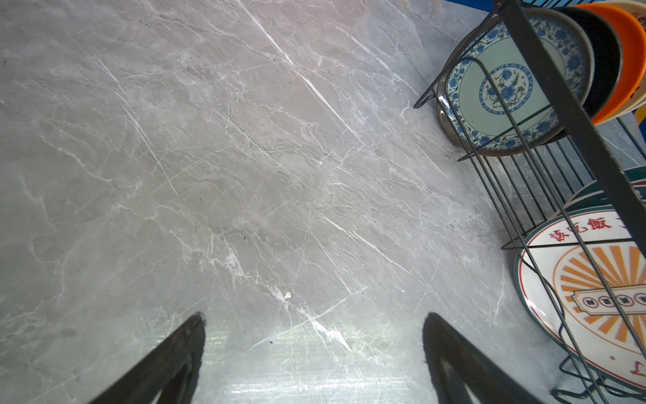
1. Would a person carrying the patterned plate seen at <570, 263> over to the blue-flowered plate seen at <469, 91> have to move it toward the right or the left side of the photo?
Left.
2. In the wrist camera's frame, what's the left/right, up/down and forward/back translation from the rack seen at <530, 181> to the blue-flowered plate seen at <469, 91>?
0.133 meters to the left, 0.111 meters up, 0.053 meters back.
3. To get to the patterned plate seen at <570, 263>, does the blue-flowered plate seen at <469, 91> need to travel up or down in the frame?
Down.
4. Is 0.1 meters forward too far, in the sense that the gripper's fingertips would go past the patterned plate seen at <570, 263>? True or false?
False.
